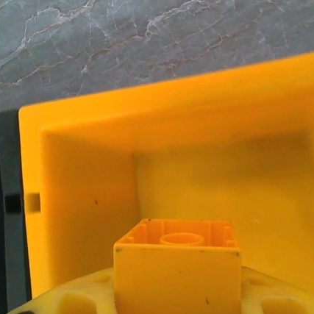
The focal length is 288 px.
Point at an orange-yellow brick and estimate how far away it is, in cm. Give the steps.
Pixel: (177, 290)
Edge pixels: (114, 285), (240, 285)
Size in the image = 240 - 114 = 126 px
Actual size ≈ 2.8 cm
Distance from the camera = focal length × actual size / size in the image = 288 × 2.8 / 126 = 6.4 cm
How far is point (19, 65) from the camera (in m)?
0.201
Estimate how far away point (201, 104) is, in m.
0.089
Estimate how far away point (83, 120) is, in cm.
9.7
